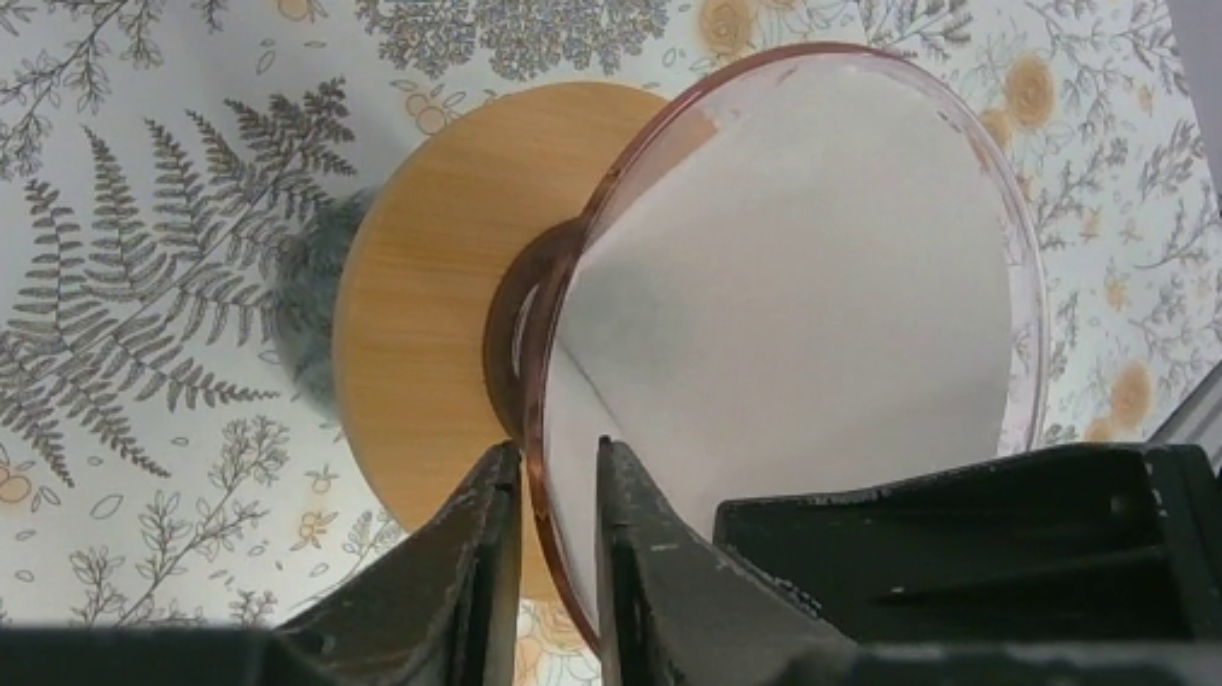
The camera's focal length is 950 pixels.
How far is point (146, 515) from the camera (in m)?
0.306
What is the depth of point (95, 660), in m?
0.033
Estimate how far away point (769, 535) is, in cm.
18.4
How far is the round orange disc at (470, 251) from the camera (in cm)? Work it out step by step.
True span ≈ 9.3 cm
Edge pixels: (365, 473), (548, 87)
Span in pixels = sqrt((548 - 365)^2 + (473 - 87)^2) = 427 px
Distance from the camera = focal length * true span / span in pixels = 950 * 9.3 / 427 = 20.7 cm
